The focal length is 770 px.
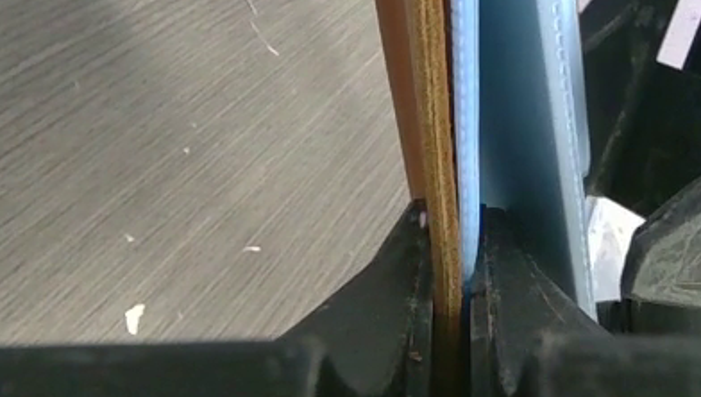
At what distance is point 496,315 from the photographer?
8.8 cm

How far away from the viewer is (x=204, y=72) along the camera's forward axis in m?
0.33

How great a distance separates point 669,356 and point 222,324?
0.29 m

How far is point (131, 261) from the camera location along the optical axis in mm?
286

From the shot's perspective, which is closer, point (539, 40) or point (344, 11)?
point (539, 40)

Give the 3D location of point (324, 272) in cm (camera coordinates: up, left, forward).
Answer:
(-3.4, 1.1, 37.3)

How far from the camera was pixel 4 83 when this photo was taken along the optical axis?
0.26 m

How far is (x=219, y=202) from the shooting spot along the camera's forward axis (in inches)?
12.76

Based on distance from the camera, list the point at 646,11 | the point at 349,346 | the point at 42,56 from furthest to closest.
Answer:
the point at 42,56 → the point at 646,11 → the point at 349,346

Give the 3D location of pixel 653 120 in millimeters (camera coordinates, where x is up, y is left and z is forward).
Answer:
(24, -95, 231)

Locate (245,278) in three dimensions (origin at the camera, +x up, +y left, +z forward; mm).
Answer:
(-32, 41, 330)

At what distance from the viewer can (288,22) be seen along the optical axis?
1.249ft

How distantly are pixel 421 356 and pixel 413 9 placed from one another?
4.2 cm

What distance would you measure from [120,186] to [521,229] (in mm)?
196

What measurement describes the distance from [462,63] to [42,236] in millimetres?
198

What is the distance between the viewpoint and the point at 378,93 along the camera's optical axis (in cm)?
43.8

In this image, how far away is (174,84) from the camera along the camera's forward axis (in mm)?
314

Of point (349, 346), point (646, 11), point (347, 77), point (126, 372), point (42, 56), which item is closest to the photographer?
point (126, 372)

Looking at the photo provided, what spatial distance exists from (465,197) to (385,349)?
0.03 m

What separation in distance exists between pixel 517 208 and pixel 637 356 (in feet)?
0.31

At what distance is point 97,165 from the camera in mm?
280

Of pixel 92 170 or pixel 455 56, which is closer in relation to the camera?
pixel 455 56

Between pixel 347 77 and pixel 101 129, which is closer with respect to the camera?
pixel 101 129
